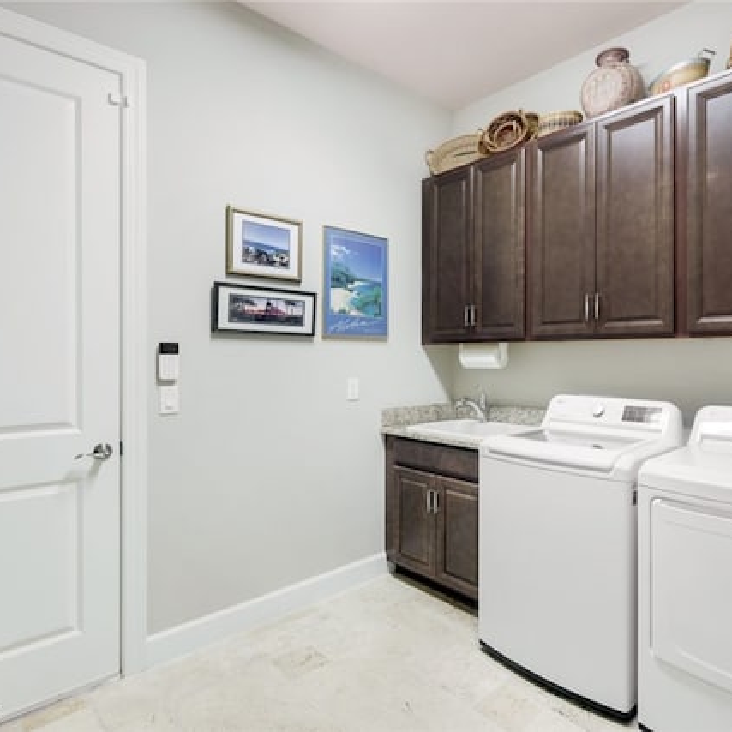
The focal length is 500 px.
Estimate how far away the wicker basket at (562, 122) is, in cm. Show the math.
Opposite edges: (537, 128), (583, 115)
Actual size ≈ 23.4 cm
Size in the image = √((583 - 537)² + (128 - 115)²) = 48 px
Distance from the camera = focal length × actual size / size in the image = 500 × 23.4 / 48 = 243.8 cm
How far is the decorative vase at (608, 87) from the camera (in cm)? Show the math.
Opposite edges: (580, 107), (644, 81)
Actual size ≈ 31.7 cm
Size in the image = √((644 - 580)² + (107 - 81)²) = 69 px
Distance from the camera = focal length × actual size / size in the image = 500 × 31.7 / 69 = 229.7 cm
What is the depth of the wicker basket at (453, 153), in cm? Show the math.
Opposite edges: (425, 162), (479, 143)
Actual size ≈ 33.6 cm
Size in the image = √((479 - 425)² + (162 - 143)²) = 57 px
Distance from the camera = focal length × actual size / size in the image = 500 × 33.6 / 57 = 294.7 cm
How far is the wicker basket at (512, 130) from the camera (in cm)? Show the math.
Opposite edges: (478, 140), (538, 122)
Actual size ≈ 33.4 cm
Size in the image = √((538 - 478)² + (140 - 122)²) = 63 px
Distance from the camera = focal length × actual size / size in the image = 500 × 33.4 / 63 = 265.1 cm
